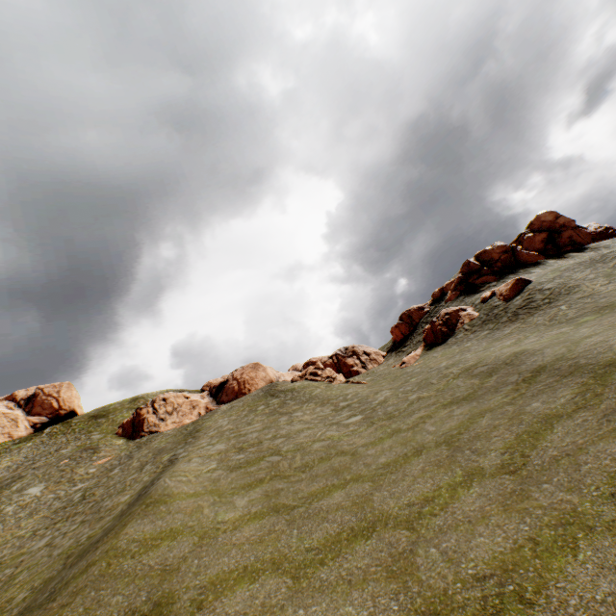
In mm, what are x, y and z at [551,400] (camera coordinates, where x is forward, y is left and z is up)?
(10227, -8069, -3084)

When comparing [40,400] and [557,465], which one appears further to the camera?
[40,400]

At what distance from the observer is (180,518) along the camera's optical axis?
1205cm

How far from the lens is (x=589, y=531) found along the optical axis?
5.44 m

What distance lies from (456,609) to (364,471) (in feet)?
22.3

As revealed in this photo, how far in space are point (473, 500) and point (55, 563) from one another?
19044mm

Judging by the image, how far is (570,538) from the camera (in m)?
5.49

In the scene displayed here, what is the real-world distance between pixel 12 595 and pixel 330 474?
14778 millimetres

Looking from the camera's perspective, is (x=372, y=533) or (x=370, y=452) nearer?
(x=372, y=533)

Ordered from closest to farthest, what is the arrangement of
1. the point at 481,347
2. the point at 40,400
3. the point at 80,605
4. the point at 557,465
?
the point at 557,465
the point at 80,605
the point at 481,347
the point at 40,400

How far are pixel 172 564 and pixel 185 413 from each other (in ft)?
127

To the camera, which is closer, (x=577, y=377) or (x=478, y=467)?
(x=478, y=467)

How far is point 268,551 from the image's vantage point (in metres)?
8.78

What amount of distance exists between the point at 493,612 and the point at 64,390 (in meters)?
84.2

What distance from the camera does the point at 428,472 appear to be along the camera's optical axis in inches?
393

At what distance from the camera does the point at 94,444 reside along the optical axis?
42406 mm

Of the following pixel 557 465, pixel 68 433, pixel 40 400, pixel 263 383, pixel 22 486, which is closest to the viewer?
pixel 557 465

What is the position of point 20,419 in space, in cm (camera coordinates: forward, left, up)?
(5947, 5547, -2146)

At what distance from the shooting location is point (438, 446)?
11.4 m

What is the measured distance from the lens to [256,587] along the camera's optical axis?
741 centimetres

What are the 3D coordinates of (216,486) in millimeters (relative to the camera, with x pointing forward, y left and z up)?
(14859, 4435, -8614)

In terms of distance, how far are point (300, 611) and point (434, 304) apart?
43969mm

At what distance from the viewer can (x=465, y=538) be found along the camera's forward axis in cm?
659
